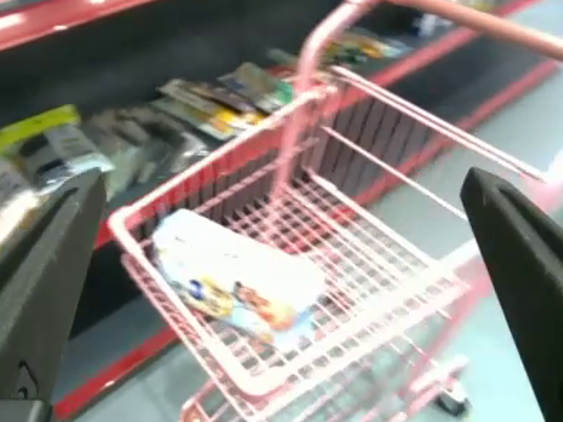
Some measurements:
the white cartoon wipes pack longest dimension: 21.2 cm
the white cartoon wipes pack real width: 10.9 cm
